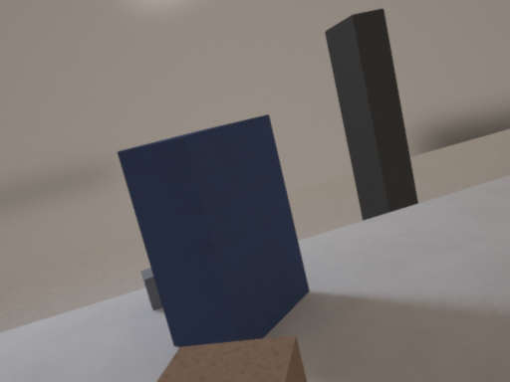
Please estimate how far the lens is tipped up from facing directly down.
~80 deg

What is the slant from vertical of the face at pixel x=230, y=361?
~90 deg

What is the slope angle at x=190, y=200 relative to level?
~90 deg

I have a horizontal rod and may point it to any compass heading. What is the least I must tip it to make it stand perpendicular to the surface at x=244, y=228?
~0 deg

